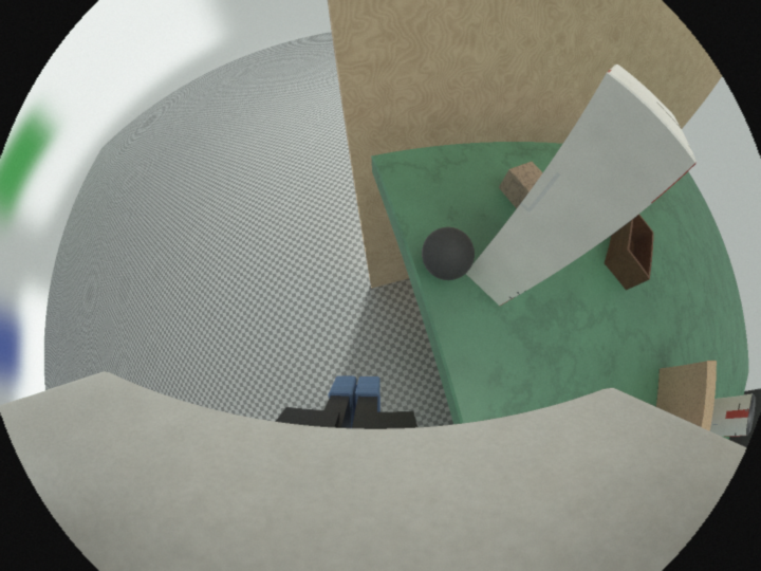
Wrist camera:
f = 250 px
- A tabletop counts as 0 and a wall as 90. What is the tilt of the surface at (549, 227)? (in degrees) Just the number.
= 90
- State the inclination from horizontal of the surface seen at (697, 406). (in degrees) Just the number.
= 90
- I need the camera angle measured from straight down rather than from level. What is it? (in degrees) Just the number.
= 18
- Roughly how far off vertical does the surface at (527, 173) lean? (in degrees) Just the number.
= 90
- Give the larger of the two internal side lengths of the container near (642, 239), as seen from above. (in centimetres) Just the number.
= 8
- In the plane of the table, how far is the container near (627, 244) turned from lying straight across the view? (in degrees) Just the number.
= 47
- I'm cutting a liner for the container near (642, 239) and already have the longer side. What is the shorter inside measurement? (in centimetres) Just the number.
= 4
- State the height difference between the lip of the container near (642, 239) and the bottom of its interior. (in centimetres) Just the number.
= 4
